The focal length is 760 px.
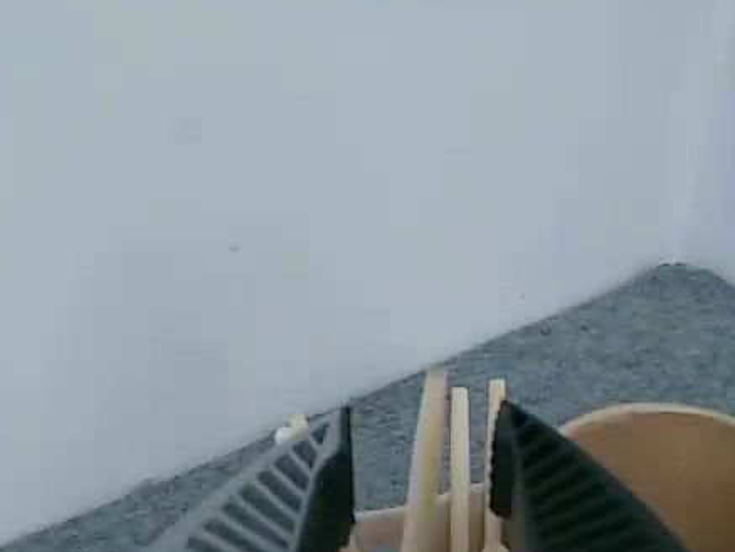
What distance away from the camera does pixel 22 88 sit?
1.053 feet

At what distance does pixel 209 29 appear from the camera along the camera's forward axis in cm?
35.3

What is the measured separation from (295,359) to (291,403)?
31 millimetres

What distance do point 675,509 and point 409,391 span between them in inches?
11.87

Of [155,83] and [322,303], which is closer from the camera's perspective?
[155,83]

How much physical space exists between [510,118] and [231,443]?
26.5 cm

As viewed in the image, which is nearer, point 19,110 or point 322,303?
point 19,110

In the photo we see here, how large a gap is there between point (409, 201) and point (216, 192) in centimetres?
12.5

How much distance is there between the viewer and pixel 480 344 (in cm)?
55.5

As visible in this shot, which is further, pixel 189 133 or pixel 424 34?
pixel 424 34

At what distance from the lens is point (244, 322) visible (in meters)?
0.429

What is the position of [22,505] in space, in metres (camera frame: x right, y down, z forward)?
(-0.175, 0.117, 0.395)

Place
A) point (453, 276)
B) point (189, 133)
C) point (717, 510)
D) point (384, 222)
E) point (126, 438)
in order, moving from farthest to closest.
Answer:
point (453, 276) → point (384, 222) → point (126, 438) → point (189, 133) → point (717, 510)

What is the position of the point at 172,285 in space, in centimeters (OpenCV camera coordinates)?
(-9.9, 0.5, 39.4)

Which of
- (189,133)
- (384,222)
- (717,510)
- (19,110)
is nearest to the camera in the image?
(717,510)

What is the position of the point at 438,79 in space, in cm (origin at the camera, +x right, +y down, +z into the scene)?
(4.1, -11.2, 43.7)

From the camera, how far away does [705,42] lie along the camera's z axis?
56.4cm

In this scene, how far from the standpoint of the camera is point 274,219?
41.3 cm

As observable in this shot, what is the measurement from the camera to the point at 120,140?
0.351 m

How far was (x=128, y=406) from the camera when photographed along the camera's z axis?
407mm

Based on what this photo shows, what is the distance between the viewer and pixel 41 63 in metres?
0.321

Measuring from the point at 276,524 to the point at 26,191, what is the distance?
0.282m

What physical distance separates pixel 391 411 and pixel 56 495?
7.88 inches
